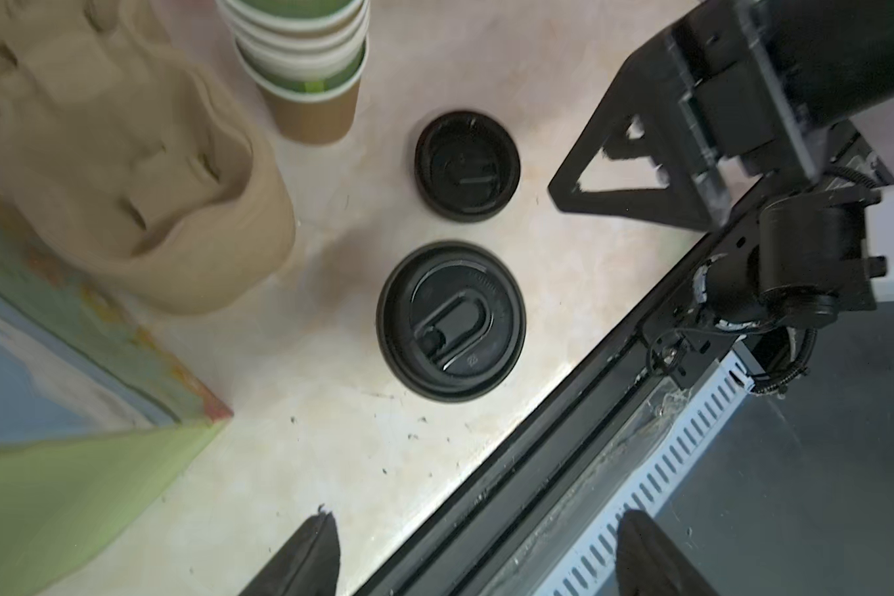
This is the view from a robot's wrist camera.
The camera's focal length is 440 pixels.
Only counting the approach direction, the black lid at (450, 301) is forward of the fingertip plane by 6.2 inches.
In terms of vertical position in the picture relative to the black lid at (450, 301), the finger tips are further down.
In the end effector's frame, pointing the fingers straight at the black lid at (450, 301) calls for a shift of 0.4 inches left and 1.1 inches down.
